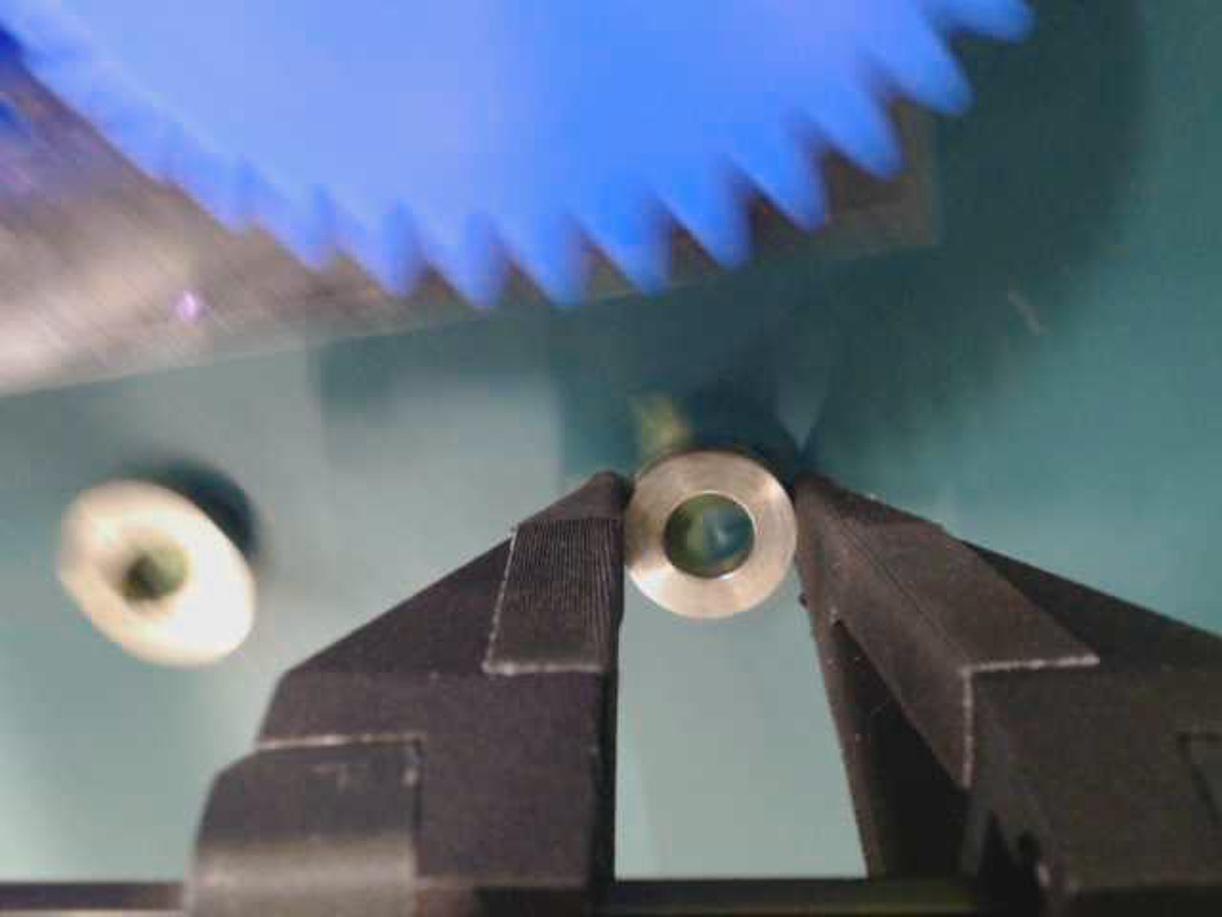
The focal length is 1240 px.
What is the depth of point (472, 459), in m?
0.176
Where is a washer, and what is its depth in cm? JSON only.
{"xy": [711, 530], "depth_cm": 16.8}
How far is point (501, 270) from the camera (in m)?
0.166
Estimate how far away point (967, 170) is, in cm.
16.1
